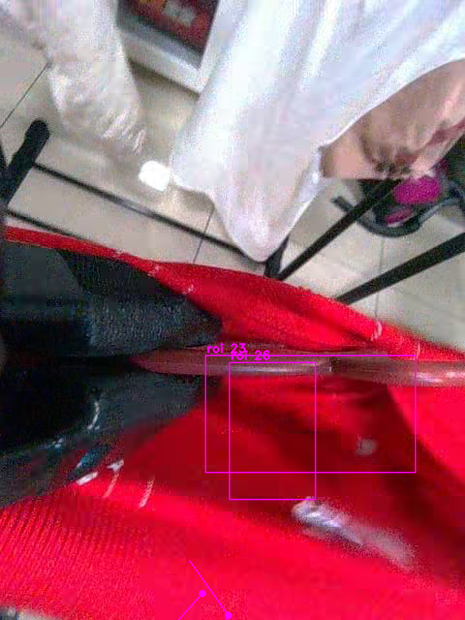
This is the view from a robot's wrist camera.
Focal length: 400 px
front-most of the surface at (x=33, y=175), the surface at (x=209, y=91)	The surface at (x=209, y=91).
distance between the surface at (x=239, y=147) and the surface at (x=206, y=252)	0.346 m.
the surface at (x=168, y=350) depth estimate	0.069 m.
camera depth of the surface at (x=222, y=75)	0.569 m.
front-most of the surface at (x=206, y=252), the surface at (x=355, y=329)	The surface at (x=355, y=329).
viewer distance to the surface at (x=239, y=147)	0.636 m.
